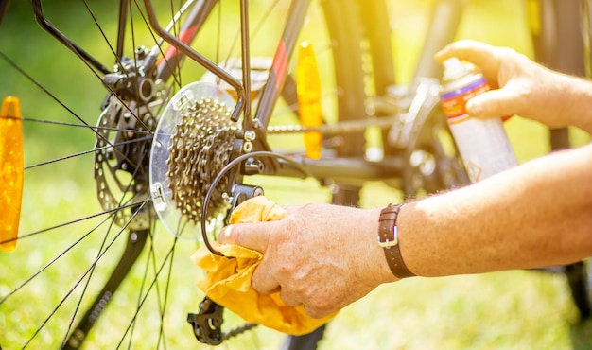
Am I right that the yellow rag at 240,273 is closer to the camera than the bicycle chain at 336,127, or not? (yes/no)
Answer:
Yes
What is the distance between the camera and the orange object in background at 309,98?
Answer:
About 1.31 m
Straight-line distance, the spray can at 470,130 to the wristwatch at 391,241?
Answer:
About 0.31 m
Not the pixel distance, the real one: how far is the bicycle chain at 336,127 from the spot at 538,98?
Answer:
About 0.31 m
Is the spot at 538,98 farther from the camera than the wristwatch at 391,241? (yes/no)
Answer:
Yes
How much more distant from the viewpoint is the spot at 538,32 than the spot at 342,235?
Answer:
About 0.67 m
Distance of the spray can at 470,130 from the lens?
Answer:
About 1.30 m
